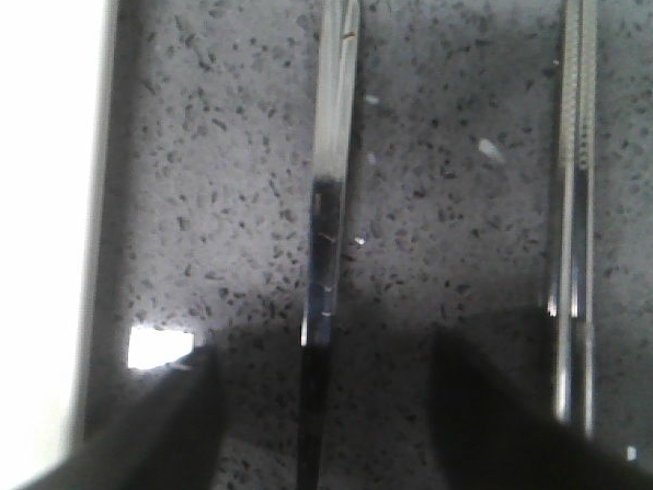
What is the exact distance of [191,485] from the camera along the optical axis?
9.3 centimetres

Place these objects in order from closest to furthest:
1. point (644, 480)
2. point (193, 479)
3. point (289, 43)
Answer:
point (644, 480), point (193, 479), point (289, 43)

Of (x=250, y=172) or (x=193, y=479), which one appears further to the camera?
(x=250, y=172)

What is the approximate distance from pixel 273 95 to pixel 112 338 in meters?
0.068

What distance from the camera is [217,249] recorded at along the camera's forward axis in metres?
0.126

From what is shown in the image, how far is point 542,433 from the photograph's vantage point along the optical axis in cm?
7.8

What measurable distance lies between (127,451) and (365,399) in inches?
2.53

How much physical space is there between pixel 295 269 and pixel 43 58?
0.075 m

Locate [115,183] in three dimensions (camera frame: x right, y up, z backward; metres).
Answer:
(-0.049, 0.014, -0.126)

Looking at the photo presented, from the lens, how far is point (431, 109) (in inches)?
4.99

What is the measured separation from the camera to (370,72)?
126 mm

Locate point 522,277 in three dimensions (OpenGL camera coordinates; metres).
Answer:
(0.046, -0.008, -0.128)

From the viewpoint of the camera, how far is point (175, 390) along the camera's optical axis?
9.3 cm

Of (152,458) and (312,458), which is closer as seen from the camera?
(152,458)

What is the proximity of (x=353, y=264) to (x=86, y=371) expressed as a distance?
2.53 inches

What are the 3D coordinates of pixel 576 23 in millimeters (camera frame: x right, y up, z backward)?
(58, 51, -126)

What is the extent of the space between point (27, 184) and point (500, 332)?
11.4cm

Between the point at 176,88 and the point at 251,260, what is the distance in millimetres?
44

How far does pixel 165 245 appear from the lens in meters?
0.126

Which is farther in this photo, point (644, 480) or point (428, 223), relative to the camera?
point (428, 223)

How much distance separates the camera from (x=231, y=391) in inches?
5.01

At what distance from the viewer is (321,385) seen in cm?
12.6

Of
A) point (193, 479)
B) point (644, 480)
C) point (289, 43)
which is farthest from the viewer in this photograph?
point (289, 43)
